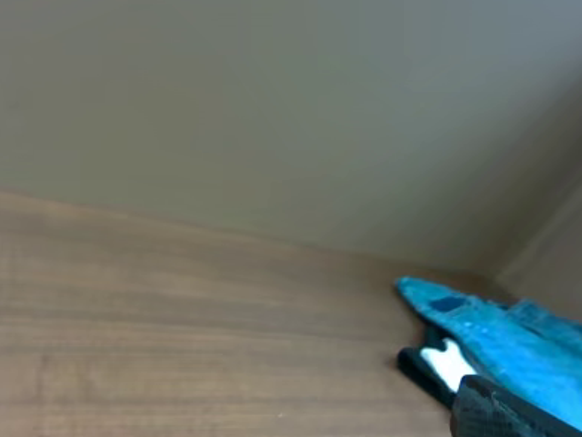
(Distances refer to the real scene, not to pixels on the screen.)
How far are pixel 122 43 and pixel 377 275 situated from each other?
0.53 meters

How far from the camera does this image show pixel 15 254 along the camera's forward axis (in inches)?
17.63

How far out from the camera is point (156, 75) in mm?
557

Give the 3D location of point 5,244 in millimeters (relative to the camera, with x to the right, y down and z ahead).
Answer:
(-291, 26, 454)

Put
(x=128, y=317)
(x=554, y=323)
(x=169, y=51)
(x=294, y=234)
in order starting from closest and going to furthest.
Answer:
(x=128, y=317), (x=169, y=51), (x=294, y=234), (x=554, y=323)

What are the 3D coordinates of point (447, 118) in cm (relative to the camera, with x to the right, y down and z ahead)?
(23.8, -15.4, 78.6)

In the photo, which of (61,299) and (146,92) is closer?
(61,299)

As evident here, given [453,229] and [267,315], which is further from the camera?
[453,229]

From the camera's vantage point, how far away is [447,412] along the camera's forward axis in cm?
54.8

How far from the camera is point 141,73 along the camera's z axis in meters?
0.55

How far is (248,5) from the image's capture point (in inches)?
22.19

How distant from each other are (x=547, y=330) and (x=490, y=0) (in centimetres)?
50.7

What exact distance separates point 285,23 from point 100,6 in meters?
0.22

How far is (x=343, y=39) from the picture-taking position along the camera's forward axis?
639 millimetres

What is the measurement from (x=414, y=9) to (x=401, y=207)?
0.32 metres

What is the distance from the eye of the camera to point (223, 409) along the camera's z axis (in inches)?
15.56

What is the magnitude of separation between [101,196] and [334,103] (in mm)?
342

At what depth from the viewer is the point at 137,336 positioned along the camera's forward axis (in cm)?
42.6

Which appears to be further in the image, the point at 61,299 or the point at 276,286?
the point at 276,286

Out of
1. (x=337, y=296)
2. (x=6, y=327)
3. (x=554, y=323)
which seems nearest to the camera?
(x=6, y=327)

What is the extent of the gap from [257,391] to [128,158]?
0.33m

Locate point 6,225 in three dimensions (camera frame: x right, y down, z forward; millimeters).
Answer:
(-309, 7, 486)

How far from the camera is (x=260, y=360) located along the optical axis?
0.48m
